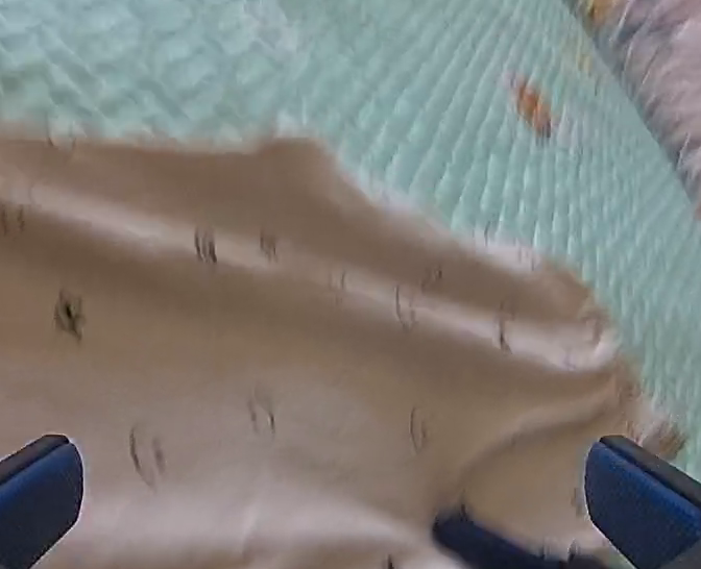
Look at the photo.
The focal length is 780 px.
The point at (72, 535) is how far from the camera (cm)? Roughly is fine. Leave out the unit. 18
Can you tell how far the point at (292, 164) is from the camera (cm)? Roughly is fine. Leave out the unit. 30
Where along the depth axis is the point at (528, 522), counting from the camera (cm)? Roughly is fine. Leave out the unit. 30
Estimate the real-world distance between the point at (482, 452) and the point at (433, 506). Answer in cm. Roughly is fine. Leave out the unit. 4
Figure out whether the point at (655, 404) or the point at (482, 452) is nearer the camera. point at (482, 452)
